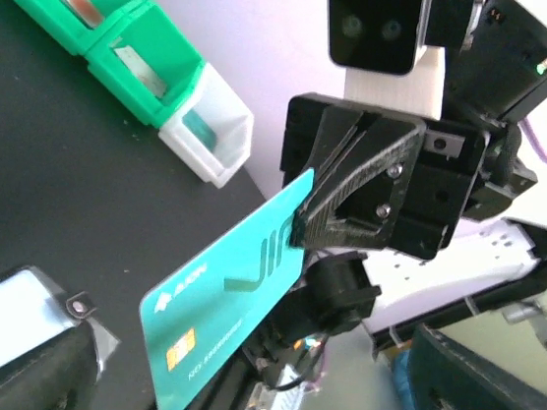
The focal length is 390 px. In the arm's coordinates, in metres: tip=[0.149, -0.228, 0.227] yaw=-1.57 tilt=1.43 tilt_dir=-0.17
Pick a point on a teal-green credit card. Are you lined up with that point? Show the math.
Teal-green credit card: pixel (198, 316)
Where the gripper would land if lowered vertically: (178, 382)
Gap right in the picture ≈ -0.008 m, ignoring height (the point only appears right of the landing spot because of the viewpoint)
Gap up in the picture ≈ 0.011 m
Picture right, in the arm's axes = (cos(yaw), sin(yaw)) = (cos(-1.57), sin(-1.57)) = (0.001, -1.000)
Picture up, in the arm's axes = (-sin(yaw), cos(yaw)) = (1.000, 0.001)
Move = gap right · picture right + gap up · picture up = -0.008 · (0.001, -1.000) + 0.011 · (1.000, 0.001) = (0.011, 0.008) m
Goal = tip + move = (0.149, -0.228) + (0.011, 0.008) = (0.160, -0.220) m
Length of the move = √(0.011² + 0.008²) = 0.014 m
Lined up (within 0.02 m)? 0.014 < 0.02, so yes
